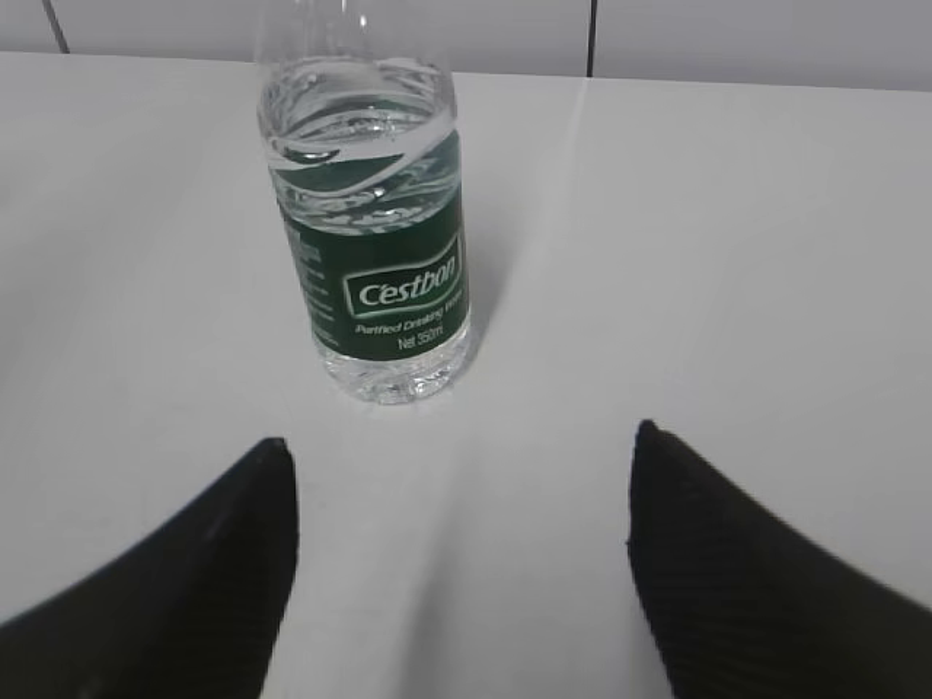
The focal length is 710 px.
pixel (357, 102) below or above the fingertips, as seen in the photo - Above.
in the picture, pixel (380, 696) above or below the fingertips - Below.
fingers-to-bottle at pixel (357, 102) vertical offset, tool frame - Up by 46 mm.
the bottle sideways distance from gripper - Left by 27 mm.
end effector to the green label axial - 113 mm.
